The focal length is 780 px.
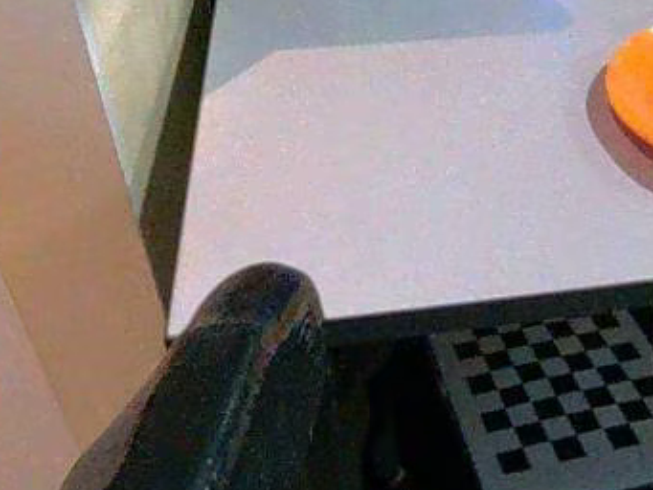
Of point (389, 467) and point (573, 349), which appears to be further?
point (389, 467)

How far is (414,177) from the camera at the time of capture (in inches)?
16.61

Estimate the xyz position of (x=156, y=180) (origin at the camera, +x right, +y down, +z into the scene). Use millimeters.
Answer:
(-117, -45, 562)

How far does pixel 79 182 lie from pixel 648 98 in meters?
0.343

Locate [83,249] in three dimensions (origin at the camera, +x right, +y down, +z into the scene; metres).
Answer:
(-0.146, 0.003, 0.496)

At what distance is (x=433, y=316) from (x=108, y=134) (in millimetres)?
234

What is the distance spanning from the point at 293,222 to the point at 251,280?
0.996 ft

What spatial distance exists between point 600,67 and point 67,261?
36.8 cm

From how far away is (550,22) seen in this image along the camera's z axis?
23.45 inches

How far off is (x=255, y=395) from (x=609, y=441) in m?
0.780

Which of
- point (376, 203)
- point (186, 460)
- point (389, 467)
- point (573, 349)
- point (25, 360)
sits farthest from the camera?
point (389, 467)

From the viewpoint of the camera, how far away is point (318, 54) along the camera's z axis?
0.577 meters

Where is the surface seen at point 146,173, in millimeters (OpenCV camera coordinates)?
(-118, -48, 539)

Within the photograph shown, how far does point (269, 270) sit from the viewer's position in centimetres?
9.7

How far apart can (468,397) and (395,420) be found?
22.3 cm

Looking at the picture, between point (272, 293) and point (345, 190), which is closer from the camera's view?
point (272, 293)

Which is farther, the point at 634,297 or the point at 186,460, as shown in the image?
the point at 634,297

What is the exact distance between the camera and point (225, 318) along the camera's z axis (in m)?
0.084

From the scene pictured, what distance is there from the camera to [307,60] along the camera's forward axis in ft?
1.865

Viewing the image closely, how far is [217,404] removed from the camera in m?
0.070

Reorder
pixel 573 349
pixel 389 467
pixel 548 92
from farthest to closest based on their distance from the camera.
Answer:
pixel 389 467
pixel 573 349
pixel 548 92

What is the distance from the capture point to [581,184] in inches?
15.70

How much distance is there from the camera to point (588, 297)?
0.332 meters
